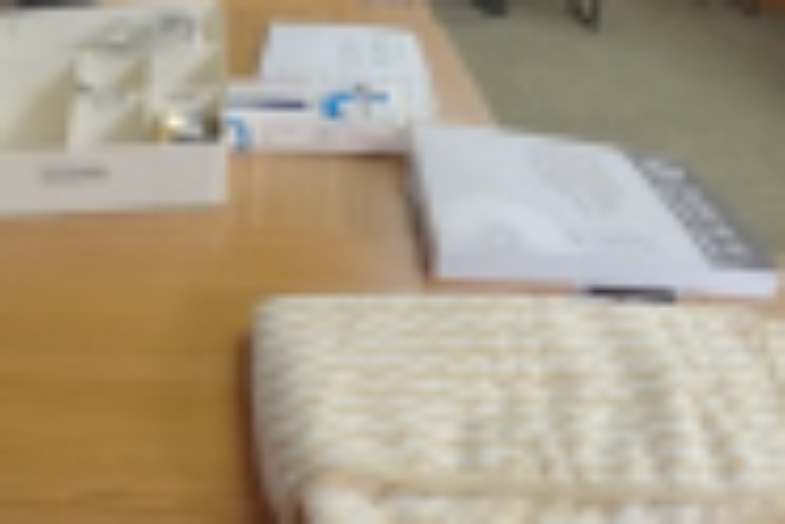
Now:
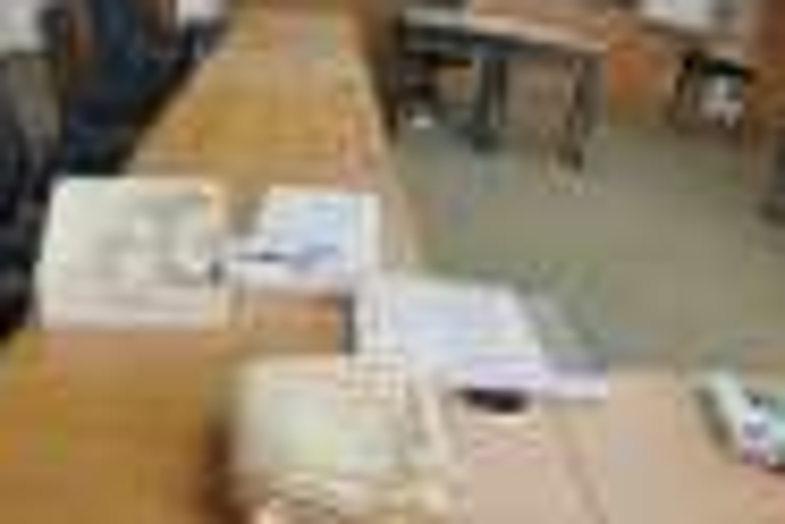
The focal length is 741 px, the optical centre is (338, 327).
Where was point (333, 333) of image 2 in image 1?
[387, 207]
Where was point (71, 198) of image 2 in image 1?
[0, 40]
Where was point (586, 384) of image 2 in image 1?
[750, 278]
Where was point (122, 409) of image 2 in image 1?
[69, 349]
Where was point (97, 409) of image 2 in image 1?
[29, 352]
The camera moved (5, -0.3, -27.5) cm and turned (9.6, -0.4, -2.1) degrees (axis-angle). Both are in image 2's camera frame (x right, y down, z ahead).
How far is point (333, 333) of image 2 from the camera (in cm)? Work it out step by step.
In image 1: (387, 207)
Lens distortion: small
With the camera's turn undone = (387, 207) rotated by (-9.6, 0.4, 2.1) degrees = (394, 334)
Shift in x = 394 − 333 = 61 px
Pixels from centre = 394 − 338 = 56 px
Depth = (focal length × move right − pixels from centre × move ahead) ÷ shift = (741 × 5 − 56 × (-27.5)) ÷ 61 = (3705 − (-1540)) ÷ 61 = 5245 ÷ 61 = 86.0 cm
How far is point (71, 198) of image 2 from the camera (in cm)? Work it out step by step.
In image 1: (0, 40)
Lens distortion: too large to triangulate
Estimated depth ≈ 85.9 cm
